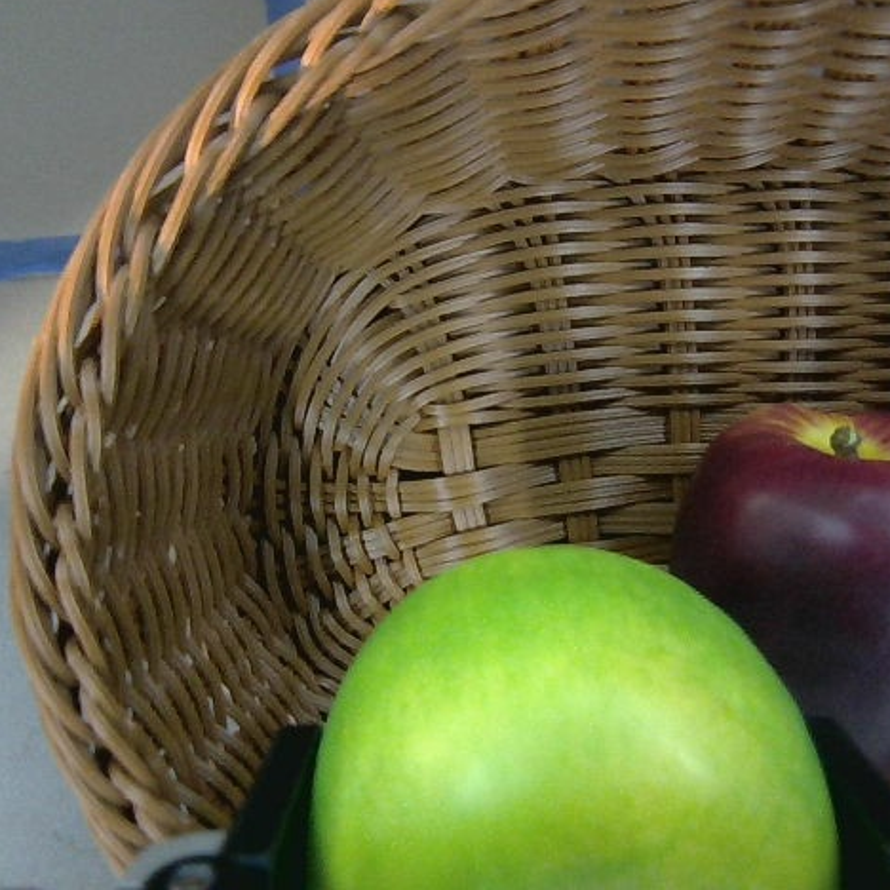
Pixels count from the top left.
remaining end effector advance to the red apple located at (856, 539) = 2.7 cm.
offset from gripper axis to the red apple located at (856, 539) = 6.5 cm right, 3.3 cm up.
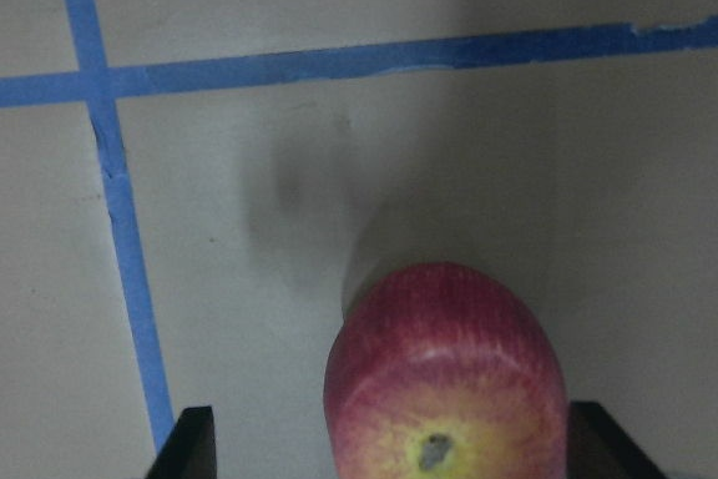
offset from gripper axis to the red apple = 1.6 cm right, 0.7 cm up.
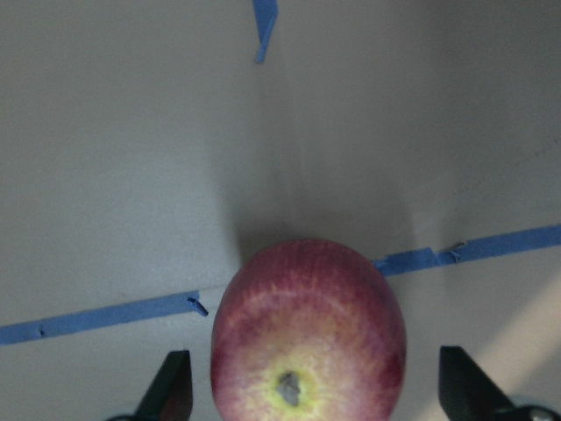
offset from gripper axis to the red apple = 0.3 cm left, 2.3 cm up.
